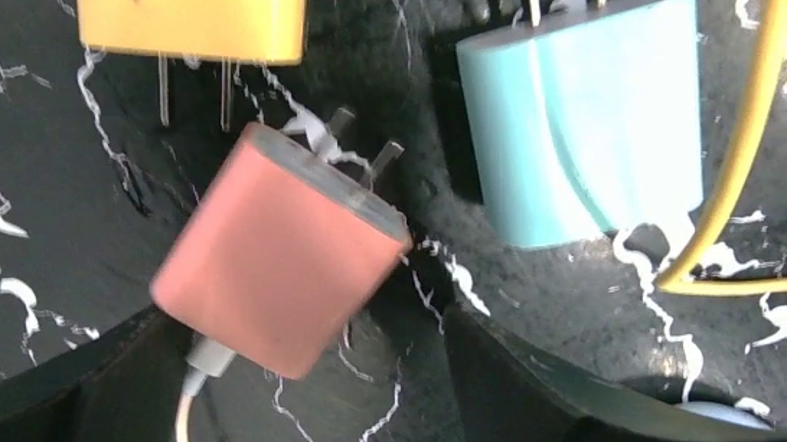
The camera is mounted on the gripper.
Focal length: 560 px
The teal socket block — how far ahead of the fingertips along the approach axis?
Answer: 0.2 inches.
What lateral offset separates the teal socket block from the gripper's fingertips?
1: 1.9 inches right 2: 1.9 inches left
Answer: 1
